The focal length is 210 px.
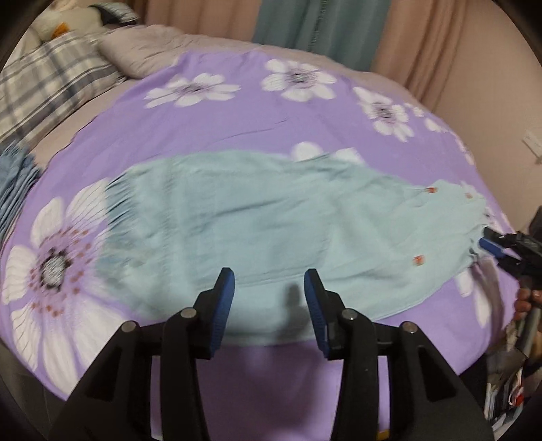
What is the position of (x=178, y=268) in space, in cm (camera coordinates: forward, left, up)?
(14.2, 7.0, -3.5)

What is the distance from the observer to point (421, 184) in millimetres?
333

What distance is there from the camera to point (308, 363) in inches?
4.66

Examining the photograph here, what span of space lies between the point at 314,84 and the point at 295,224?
53.4 cm

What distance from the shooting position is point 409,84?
1060 mm

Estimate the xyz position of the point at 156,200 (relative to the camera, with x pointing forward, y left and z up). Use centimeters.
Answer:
(17.2, 10.8, 1.9)

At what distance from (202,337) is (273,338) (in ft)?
0.250

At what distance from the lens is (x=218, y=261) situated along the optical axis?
0.152 m

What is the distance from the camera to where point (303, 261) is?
162 mm

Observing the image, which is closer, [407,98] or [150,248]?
[150,248]

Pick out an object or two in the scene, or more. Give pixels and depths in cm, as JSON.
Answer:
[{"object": "pants", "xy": [271, 221], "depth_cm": 17.8}]

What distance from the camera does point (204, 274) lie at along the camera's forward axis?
5.66 inches

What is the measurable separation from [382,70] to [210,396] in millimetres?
1681

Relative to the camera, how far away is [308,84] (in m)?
0.506

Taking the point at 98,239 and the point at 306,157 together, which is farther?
the point at 306,157

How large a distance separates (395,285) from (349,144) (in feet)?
0.919

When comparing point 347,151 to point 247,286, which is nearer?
point 247,286

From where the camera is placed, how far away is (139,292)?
12.4cm
